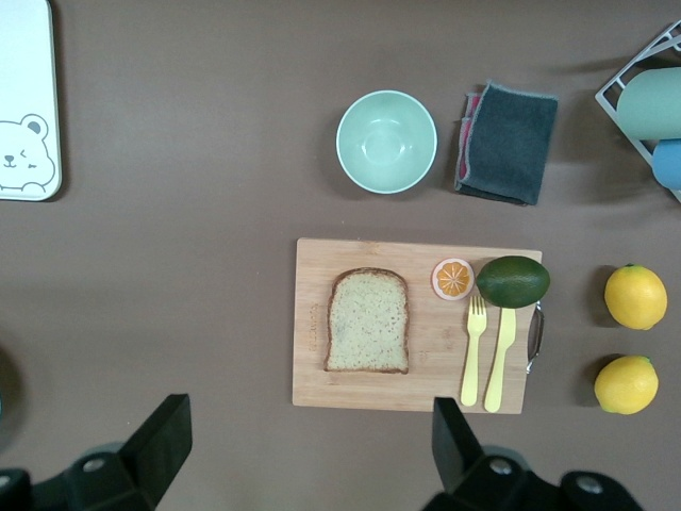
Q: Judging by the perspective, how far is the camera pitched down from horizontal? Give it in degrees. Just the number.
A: 82
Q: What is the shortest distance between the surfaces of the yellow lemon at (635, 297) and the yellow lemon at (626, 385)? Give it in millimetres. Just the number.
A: 43
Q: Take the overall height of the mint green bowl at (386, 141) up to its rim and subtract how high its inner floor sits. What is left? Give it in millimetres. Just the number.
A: 37
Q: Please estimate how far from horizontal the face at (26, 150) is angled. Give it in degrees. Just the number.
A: 0
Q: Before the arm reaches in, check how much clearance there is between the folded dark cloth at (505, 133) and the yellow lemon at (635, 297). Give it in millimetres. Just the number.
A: 139
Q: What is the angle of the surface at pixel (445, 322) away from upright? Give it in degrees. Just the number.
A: 88
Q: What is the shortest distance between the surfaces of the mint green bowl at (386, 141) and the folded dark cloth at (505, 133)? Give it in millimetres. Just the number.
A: 37
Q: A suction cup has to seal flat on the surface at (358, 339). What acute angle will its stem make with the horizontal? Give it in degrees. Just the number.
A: 89
